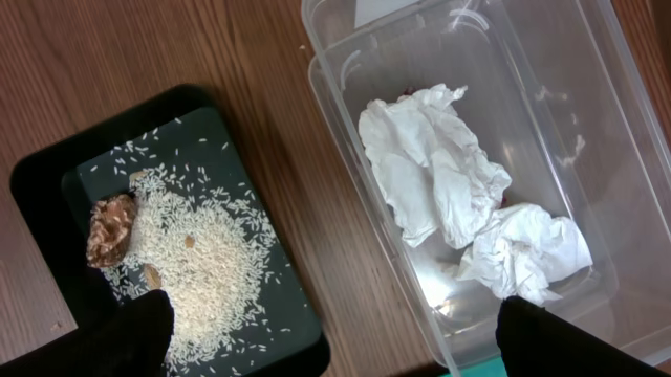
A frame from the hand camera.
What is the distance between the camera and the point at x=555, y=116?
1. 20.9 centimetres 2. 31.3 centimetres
2.
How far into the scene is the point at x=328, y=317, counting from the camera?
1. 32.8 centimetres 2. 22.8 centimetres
1.
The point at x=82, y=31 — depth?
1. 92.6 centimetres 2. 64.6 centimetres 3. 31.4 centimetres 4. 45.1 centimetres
3.
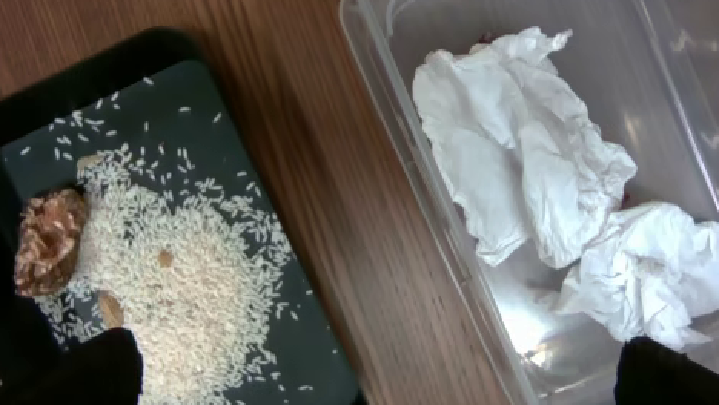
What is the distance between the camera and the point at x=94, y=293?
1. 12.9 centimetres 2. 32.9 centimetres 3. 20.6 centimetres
2.
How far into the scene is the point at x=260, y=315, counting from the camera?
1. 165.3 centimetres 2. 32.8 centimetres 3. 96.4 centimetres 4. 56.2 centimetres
2.
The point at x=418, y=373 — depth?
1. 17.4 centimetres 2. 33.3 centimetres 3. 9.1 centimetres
2.
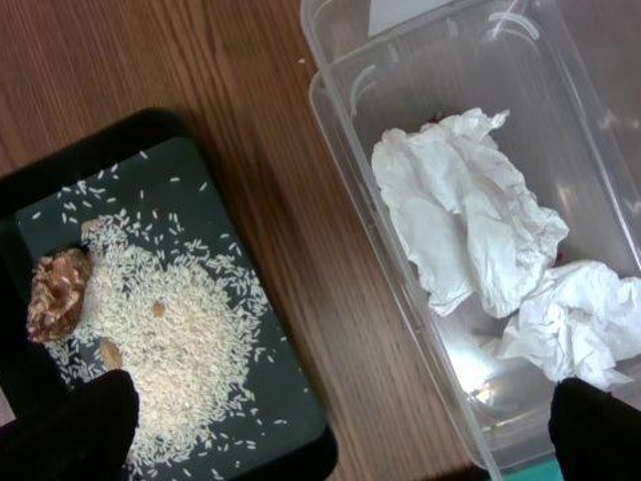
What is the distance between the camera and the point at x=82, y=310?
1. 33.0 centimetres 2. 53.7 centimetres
1.
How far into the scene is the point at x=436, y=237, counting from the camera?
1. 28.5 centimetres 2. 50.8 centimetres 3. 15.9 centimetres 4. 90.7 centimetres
1.
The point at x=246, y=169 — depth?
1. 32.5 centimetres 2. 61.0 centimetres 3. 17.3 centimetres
1.
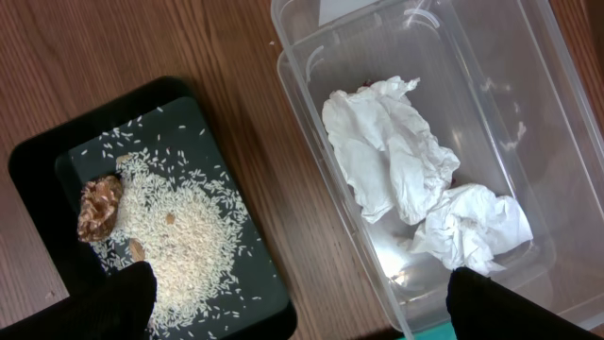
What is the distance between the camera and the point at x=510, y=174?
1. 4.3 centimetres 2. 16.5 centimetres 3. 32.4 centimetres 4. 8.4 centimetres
3.
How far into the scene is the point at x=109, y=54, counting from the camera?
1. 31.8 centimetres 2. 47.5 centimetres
1.
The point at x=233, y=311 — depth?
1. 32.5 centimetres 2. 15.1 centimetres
1.
